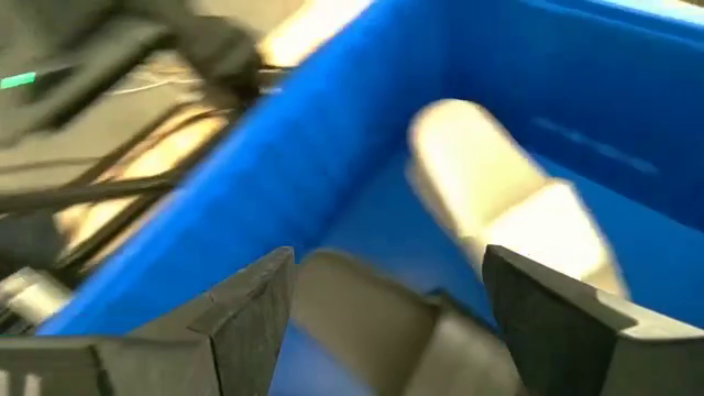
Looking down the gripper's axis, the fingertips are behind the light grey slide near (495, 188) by 18.3 centimetres.
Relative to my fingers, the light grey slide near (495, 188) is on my right.
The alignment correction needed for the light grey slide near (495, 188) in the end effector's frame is 11.0 centimetres right and 4.0 centimetres down.
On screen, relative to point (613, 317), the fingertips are higher.
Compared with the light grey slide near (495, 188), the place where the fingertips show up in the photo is lower.
